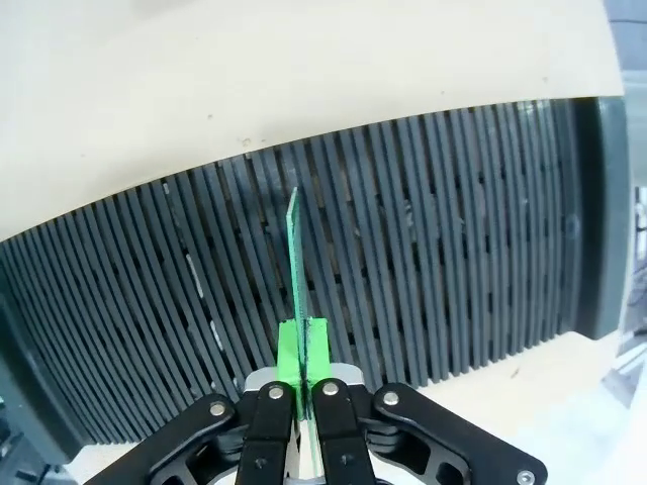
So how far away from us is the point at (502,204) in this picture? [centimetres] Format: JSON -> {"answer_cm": 19.9}
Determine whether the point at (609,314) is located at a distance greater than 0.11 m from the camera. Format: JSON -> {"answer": true}
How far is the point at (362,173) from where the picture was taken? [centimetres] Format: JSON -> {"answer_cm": 18.7}
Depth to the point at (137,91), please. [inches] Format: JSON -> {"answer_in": 7.1}
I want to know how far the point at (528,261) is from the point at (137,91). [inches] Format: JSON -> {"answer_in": 10.4}
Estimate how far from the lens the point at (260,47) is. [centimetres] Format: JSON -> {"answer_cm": 18.2}
